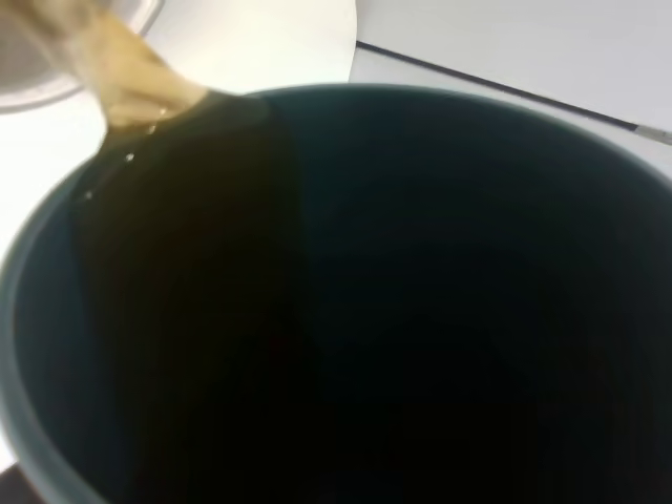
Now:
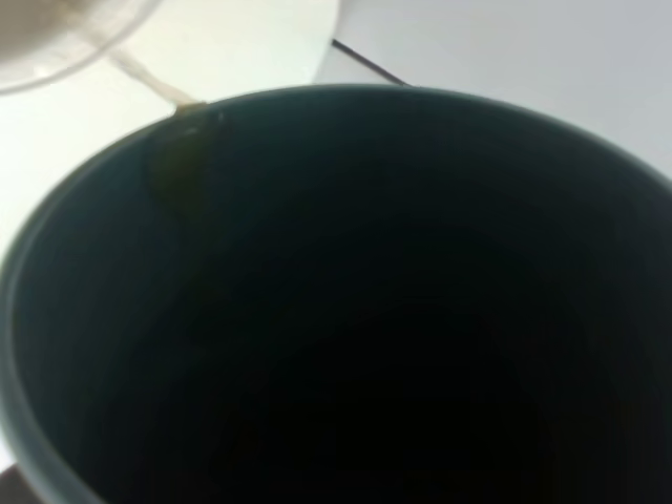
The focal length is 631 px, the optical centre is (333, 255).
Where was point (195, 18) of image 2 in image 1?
[223, 45]
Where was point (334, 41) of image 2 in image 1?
[358, 42]
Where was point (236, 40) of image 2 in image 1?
[265, 59]
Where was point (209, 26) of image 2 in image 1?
[237, 51]
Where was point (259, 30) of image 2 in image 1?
[285, 46]
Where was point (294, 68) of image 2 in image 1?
[327, 77]
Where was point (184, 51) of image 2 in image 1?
[219, 79]
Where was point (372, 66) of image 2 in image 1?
[402, 58]
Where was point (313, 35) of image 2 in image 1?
[338, 41]
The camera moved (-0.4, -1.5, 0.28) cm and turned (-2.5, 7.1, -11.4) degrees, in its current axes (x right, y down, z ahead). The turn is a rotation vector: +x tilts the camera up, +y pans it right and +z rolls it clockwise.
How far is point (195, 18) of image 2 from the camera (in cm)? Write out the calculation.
Match in image 1: (223, 45)
Lens distortion: small
With the camera's turn undone = (223, 45) rotated by (2.5, -7.1, 11.4) degrees = (187, -18)
Parallax in y = -18 − 18 = -36 px
Pixels from centre = -18 − 255 = -273 px
Depth = (focal length × move down − pixels from centre × move ahead) / parallax = (631 × (-1.5) − (-273) × 0.28) / (-36) = (-946.5 − (-76.44)) / (-36) = -870.06 / (-36) = 24.2 cm
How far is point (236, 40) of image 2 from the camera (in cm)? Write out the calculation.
Match in image 1: (265, 59)
Lens distortion: small
With the camera's turn undone = (265, 59) rotated by (2.5, -7.1, 11.4) degrees = (228, 7)
Parallax in y = 7 − 40 = -33 px
Pixels from centre = 7 − 255 = -248 px
Depth = (focal length × move down − pixels from centre × move ahead) / parallax = (631 × (-1.5) − (-248) × 0.28) / (-33) = (-946.5 − (-69.44)) / (-33) = -877.06 / (-33) = 26.6 cm
